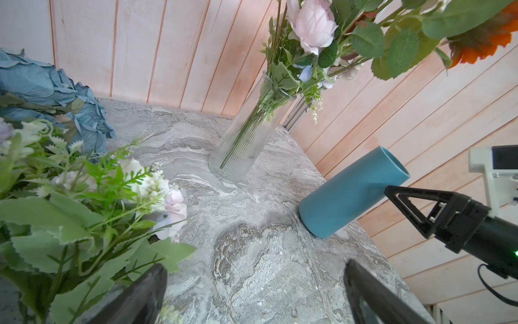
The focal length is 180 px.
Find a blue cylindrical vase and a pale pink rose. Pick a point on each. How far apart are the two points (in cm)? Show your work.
Blue cylindrical vase: at (353, 190), depth ≈ 34.8 cm
Pale pink rose: at (312, 19), depth ≈ 19.5 cm
Difference in the image plane ≈ 23.1 cm
Depth difference = 34.8 - 19.5 = 15.3 cm
Straight-line distance = √(difference in the image plane² + depth difference²) = √(23.1² + 15.3²) = 27.7 cm
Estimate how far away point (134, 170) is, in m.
0.148
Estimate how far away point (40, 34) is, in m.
0.277
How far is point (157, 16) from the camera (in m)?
0.336
